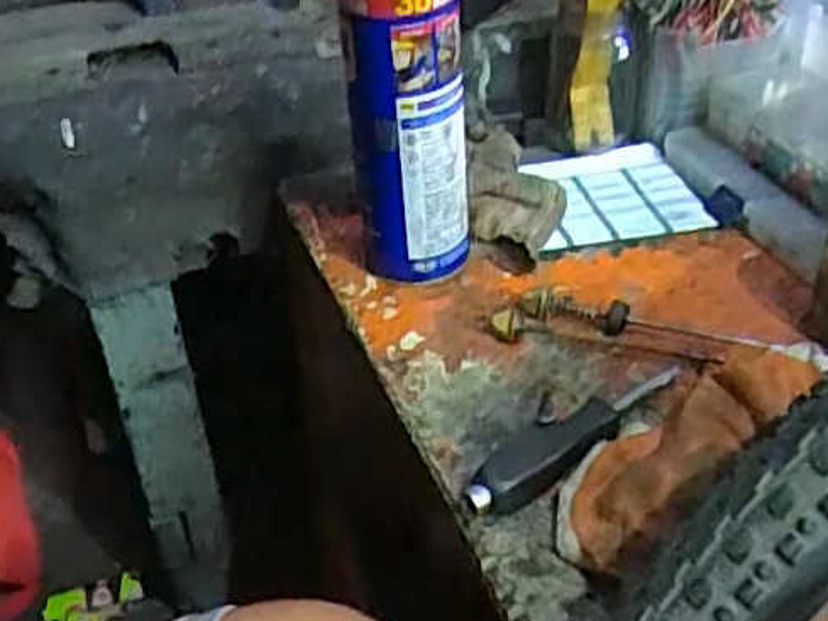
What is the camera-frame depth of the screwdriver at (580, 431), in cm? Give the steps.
Edges: (482, 515), (665, 369)
True span across the line of sight ≈ 11.4 cm
Span in the image = √((665 − 482)² + (515 − 369)²) = 234 px
Focal length ≈ 1030 px
Distance = focal length × true span / span in the image = 1030 × 11.4 / 234 = 50.2 cm
